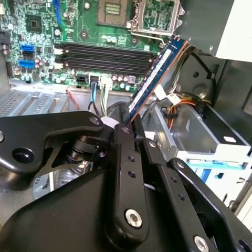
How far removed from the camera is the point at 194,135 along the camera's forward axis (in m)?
0.301

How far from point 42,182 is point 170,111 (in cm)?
23.9

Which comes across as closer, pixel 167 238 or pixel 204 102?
pixel 167 238

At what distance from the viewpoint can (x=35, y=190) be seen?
306 millimetres

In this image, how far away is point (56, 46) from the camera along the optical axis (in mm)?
291

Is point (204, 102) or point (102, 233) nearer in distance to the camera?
point (102, 233)

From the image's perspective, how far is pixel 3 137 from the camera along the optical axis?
6.8 cm

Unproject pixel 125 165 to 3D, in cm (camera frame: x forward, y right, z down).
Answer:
(8.7, 0.0, 1.7)

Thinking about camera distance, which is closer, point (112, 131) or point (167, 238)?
point (167, 238)

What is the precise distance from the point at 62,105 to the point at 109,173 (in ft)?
0.834

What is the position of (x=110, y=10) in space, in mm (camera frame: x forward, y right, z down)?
(288, -21, -162)

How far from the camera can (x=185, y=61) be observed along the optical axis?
33.0cm

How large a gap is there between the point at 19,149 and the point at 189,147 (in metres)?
0.279

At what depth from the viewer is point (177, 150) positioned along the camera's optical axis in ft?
0.798

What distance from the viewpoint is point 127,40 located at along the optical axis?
31.0 centimetres

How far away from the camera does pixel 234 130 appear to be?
0.303 metres

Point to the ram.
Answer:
[151,78]

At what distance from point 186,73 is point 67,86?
0.200 metres
